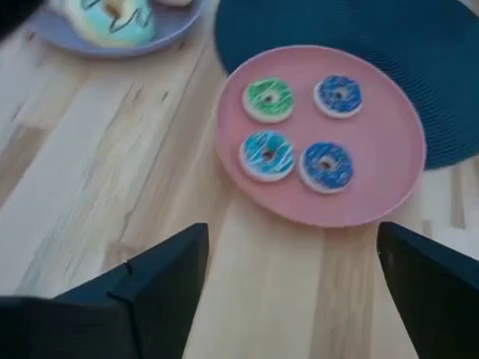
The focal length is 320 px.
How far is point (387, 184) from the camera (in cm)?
29.4
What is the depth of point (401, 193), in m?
0.280
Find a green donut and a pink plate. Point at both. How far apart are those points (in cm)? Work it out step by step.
Green donut: at (267, 98), depth ≈ 31.5 cm
Pink plate: at (380, 135), depth ≈ 32.7 cm
Difference across the image ≈ 11.9 cm
Depth difference = 32.7 - 31.5 = 1.2 cm
Straight-line distance = sqrt(difference across the image^2 + depth difference^2) = sqrt(11.9^2 + 1.2^2) = 12.0 cm
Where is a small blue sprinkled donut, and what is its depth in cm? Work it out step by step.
Pixel: (325, 159)
Edge pixels: (300, 168), (352, 168)
Size in pixels = 352 - 300 = 52 px
Real size ≈ 4.7 cm
Depth = focal length * real size / size in pixels = 320 * 4.7 / 52 = 28.9 cm
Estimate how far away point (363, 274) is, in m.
0.271
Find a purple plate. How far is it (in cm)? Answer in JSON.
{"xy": [48, 24], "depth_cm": 33.7}
